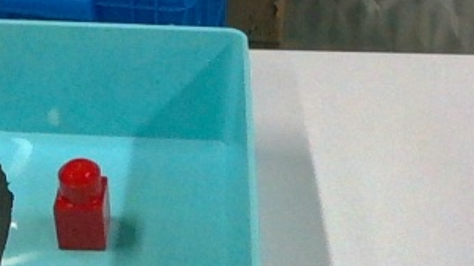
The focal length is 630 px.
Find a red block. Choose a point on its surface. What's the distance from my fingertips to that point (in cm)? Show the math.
Where the fingertips would meet: at (261, 197), depth ~ 10.1 cm
Red block: at (81, 205), depth ~ 38.6 cm
Forward = object depth - fingertip depth = 38.6 - 10.1 = 28.5 cm
Right of the fingertips ~ -8.4 cm
Down from the fingertips ~ 6.9 cm
Total distance = sqrt(forward**2 + right**2 + down**2) = sqrt(28.5**2 + (-8.4)**2 + 6.9**2) = 30.5 cm
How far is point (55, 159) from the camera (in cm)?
48.0
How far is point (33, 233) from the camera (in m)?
0.416
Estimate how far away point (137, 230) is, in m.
0.420
